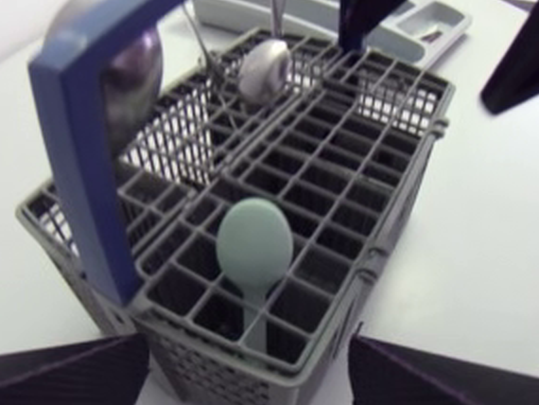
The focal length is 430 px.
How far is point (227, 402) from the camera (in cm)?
18.7
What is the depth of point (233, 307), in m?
0.148
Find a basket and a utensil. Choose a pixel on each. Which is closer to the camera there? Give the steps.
Basket: at (326, 152), depth ≈ 19.8 cm
Utensil: at (254, 246), depth ≈ 13.2 cm
Depths: 13.2 < 19.8
Answer: utensil
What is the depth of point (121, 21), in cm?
9.2
